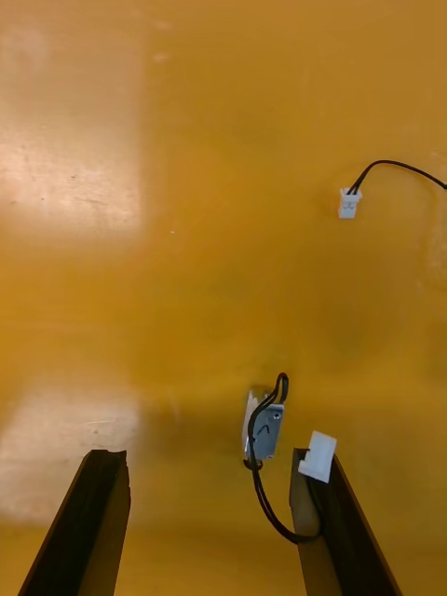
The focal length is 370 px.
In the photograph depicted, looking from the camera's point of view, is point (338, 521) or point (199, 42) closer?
point (338, 521)

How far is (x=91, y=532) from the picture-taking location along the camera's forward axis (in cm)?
7.7

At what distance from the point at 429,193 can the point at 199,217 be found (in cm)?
7.2

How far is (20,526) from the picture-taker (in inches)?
5.48

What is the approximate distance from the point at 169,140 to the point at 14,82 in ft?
0.153

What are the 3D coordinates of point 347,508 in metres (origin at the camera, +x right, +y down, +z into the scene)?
(0.030, 0.049, 0.081)

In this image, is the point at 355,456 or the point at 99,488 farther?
the point at 355,456

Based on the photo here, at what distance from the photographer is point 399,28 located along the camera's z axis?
0.102 m

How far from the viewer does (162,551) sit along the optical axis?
143 mm

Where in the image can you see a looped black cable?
(260, 491)

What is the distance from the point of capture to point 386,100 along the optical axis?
0.349 ft

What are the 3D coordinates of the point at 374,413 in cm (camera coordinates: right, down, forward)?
(5.7, 4.5, 13.0)

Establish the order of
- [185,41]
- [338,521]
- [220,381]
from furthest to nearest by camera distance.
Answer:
[220,381]
[185,41]
[338,521]

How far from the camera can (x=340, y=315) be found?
0.121 m

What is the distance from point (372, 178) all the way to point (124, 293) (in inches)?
3.36

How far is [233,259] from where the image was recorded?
116 mm

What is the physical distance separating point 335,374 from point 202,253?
0.062 metres

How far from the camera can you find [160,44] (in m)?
0.102
